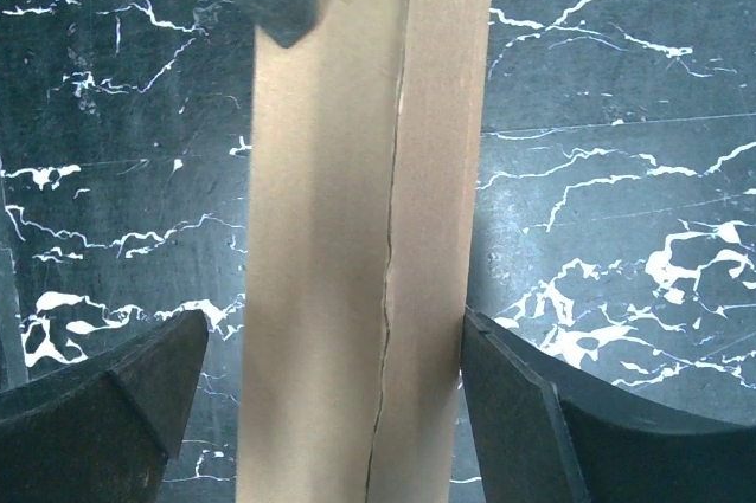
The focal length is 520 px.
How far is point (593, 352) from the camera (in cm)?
22.9
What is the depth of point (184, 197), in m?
0.248
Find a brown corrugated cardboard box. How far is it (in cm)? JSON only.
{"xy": [370, 94], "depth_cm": 12.1}
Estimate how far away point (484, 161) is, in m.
0.227
